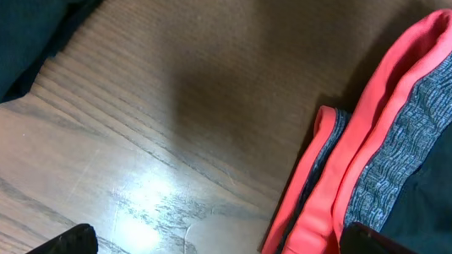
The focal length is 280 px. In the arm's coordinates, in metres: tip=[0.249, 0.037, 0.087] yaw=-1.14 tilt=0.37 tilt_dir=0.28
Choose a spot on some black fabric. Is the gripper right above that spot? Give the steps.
Black fabric: at (12, 25)
Spot straight below the gripper: (210, 175)
Gap right in the picture ≈ -0.107 m
Gap up in the picture ≈ 0.089 m
Picture right, in the arm's axes = (cos(yaw), sin(yaw)) = (cos(-1.14), sin(-1.14)) = (0.418, -0.909)
Picture up, in the arm's axes = (-sin(yaw), cos(yaw)) = (0.909, 0.418)
Move = gap right × picture right + gap up × picture up = -0.107 × (0.418, -0.909) + 0.089 × (0.909, 0.418) = (0.036, 0.134) m
New position = tip + move = (0.249, 0.037) + (0.036, 0.134) = (0.285, 0.171) m
Distance to move = √(0.036² + 0.134²) = 0.139 m
Lined up (within 0.02 m)? 0.139 ≥ 0.02, so no
